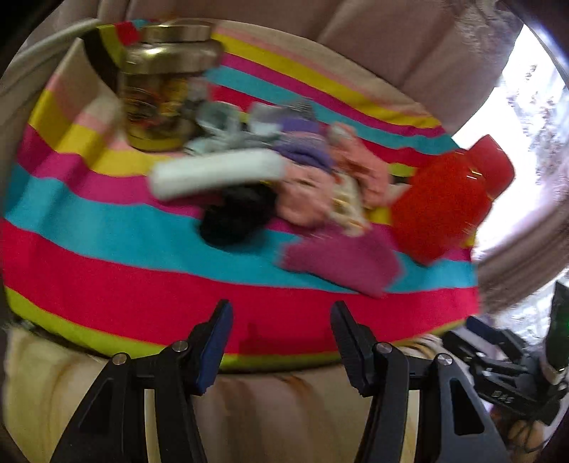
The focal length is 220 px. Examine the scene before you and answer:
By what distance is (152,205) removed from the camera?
0.193 metres

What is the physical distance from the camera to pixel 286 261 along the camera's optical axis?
20.3cm

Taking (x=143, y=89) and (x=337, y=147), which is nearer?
(x=143, y=89)

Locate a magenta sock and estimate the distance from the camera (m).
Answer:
[338, 263], 0.219 m

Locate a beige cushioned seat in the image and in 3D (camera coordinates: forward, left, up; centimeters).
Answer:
(277, 409), at (10.9, 0.3, -10.2)

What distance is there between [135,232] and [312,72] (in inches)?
20.32

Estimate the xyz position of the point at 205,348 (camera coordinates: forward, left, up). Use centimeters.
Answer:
(7.5, 2.9, -4.0)

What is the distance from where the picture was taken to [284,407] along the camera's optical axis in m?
0.111

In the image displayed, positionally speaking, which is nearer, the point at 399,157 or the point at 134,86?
the point at 134,86

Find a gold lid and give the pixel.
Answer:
(172, 56)

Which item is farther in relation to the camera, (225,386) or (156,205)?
(156,205)

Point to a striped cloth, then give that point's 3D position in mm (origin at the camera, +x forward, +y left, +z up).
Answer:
(107, 270), at (148, 153, -23)

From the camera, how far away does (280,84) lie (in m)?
0.403

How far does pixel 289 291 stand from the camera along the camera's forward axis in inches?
7.99

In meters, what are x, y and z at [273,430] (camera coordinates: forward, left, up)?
(0.094, 0.005, -0.108)

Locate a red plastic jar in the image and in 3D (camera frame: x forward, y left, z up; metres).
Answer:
(445, 199), at (0.227, -0.215, 0.059)

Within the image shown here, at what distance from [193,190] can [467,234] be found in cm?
34.3

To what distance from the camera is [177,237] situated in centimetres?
18.8

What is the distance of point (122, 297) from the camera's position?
0.144m

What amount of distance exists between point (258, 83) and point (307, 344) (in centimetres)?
48.3

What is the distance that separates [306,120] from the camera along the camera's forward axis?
292mm

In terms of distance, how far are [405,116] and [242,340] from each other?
2.259ft
